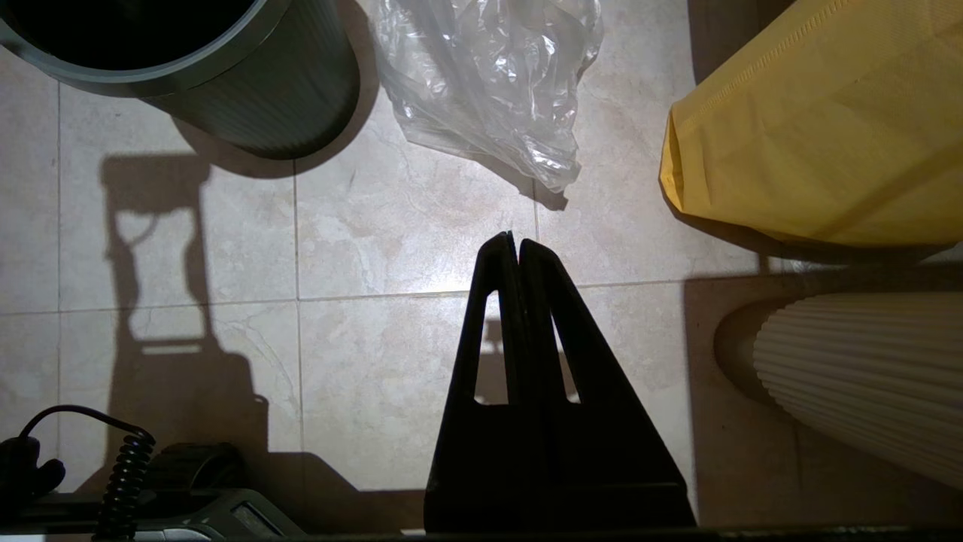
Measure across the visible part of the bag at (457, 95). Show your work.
True size ≈ 21.6 cm
Opposite edges: (389, 95), (575, 95)
Apparent size = 575 − 389 = 186 px
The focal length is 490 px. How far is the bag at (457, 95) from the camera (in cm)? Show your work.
Distance from the camera = focal length × true size / apparent size = 490 × 21.6 / 186 = 56.9 cm
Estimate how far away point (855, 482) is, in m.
0.59
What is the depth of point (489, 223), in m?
0.61
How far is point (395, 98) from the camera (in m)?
0.58
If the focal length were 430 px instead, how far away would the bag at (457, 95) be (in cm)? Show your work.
Distance from the camera = focal length × true size / apparent size = 430 × 21.6 / 186 = 49.9 cm
